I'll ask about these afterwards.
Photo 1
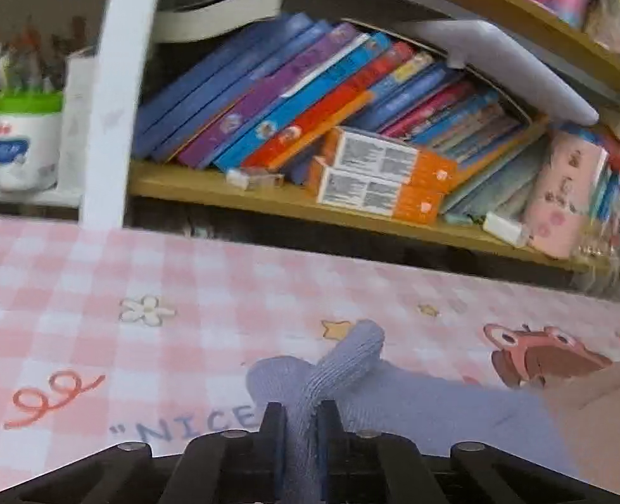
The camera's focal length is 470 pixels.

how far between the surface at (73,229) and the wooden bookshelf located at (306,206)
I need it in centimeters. Just about 22.6 centimeters.
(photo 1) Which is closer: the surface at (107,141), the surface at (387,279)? Looks like the surface at (107,141).
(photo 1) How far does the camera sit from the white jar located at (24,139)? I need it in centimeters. That's 40.7 centimeters.
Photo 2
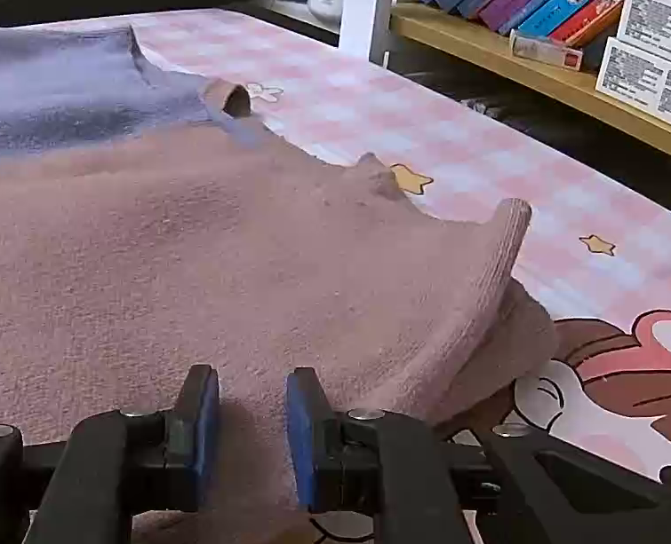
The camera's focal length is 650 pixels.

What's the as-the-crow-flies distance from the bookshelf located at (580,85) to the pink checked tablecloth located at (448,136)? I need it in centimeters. That's roughly 11.3 centimeters.
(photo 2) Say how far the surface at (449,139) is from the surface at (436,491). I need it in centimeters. Roughly 35.6 centimeters in a straight line.
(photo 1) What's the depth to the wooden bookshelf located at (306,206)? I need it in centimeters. Somewhere near 47.4 centimeters.
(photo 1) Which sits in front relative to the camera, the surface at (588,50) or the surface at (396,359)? The nearer one is the surface at (396,359).
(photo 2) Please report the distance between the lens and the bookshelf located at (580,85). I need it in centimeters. 43.3 centimeters from the camera.
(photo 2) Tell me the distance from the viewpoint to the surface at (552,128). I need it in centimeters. Estimated at 48.4 centimeters.
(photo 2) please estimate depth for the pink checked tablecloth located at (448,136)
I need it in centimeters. The pink checked tablecloth located at (448,136) sits about 41.3 centimeters away.
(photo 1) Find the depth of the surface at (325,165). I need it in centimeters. Approximately 48.6 centimeters.
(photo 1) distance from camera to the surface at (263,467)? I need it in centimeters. The depth is 8.9 centimeters.
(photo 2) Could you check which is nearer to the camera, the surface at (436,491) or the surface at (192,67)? The nearer one is the surface at (436,491).
